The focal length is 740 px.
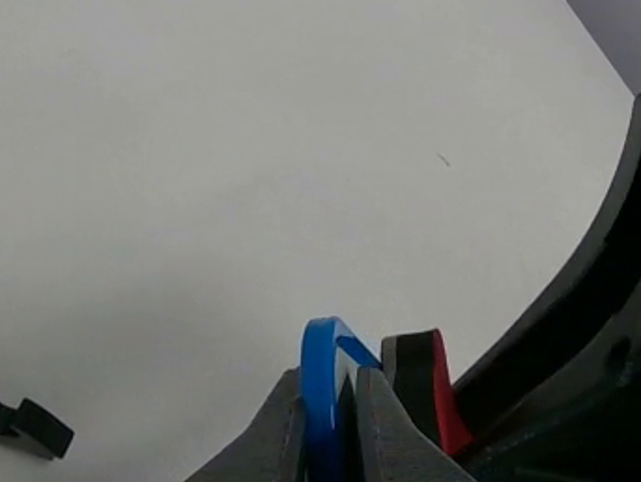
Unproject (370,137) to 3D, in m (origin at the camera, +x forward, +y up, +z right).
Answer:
(0.541, 0.074, 0.037)

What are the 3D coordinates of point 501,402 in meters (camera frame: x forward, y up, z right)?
(0.204, -0.046, 0.052)

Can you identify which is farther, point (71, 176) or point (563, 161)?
point (563, 161)

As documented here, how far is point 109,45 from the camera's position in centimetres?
46.6

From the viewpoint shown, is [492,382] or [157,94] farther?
[157,94]

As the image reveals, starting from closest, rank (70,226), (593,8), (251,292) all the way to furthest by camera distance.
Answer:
(70,226) → (251,292) → (593,8)

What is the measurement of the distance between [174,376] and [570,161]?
0.43 meters

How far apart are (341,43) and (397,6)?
0.298 feet

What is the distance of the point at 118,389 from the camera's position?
1.177 feet

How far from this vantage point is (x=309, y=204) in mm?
479

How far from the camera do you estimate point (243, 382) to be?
0.39 m

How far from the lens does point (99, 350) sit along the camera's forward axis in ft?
1.20

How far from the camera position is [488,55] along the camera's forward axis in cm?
66.5

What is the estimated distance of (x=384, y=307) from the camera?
464 mm

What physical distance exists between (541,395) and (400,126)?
16.08 inches

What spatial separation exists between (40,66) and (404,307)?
0.856 feet

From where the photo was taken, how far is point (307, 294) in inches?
17.36

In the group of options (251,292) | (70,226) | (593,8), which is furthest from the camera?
(593,8)

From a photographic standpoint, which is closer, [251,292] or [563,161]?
[251,292]

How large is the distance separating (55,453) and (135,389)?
55 mm

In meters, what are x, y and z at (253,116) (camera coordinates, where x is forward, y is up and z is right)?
(0.494, 0.081, -0.044)

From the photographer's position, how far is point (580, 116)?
2.262 feet

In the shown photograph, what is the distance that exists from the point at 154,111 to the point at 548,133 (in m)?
0.36
